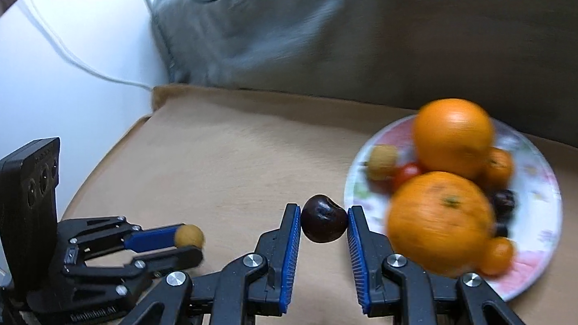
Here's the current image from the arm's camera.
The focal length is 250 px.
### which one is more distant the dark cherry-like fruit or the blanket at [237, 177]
blanket

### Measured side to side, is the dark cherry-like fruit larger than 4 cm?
Nope.

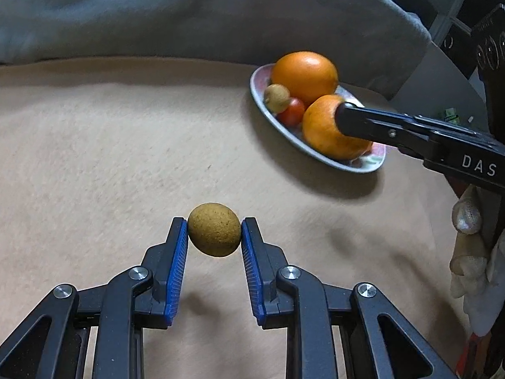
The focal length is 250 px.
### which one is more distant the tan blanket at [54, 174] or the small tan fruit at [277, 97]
small tan fruit

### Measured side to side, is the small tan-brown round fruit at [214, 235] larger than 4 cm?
Nope.

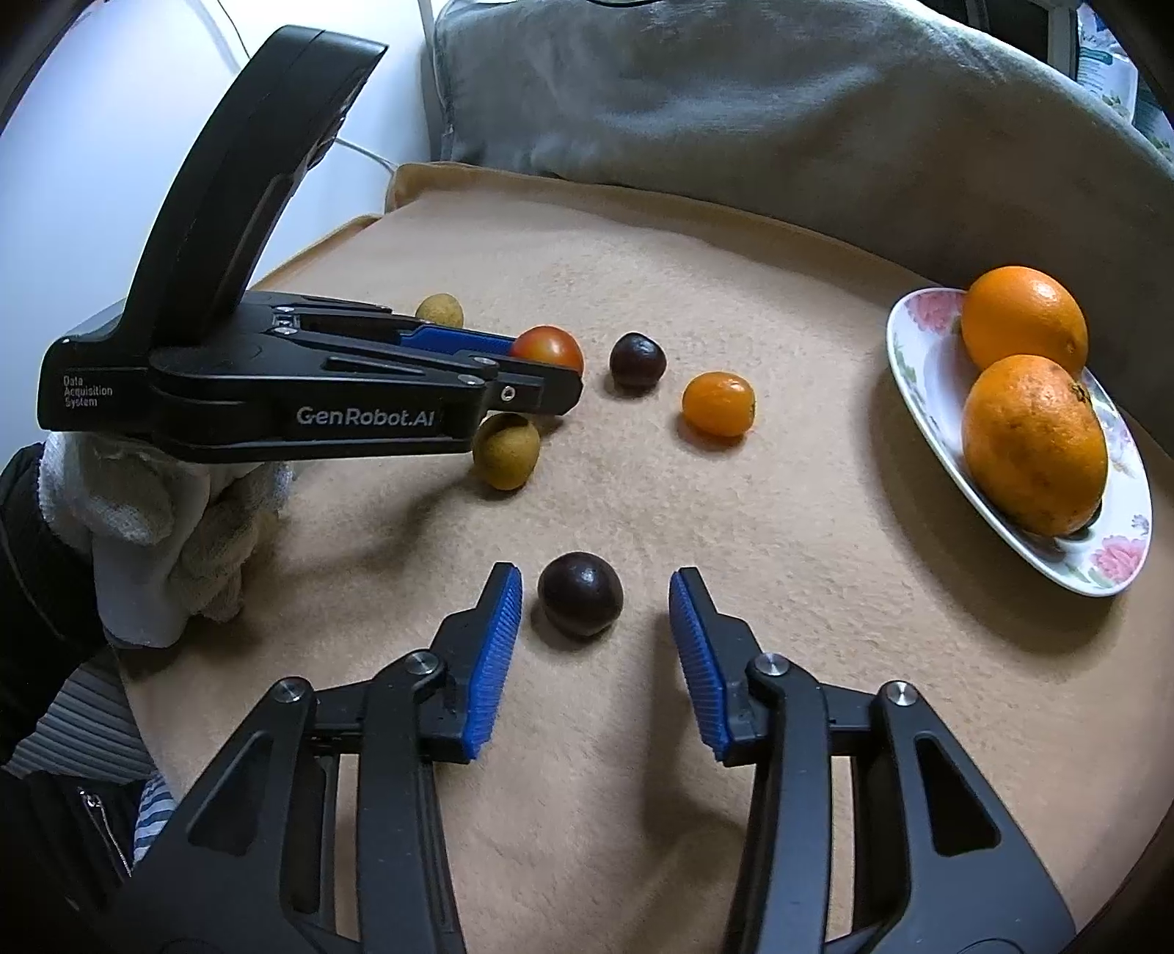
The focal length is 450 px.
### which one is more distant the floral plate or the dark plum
floral plate

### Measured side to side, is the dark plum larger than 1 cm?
Yep.

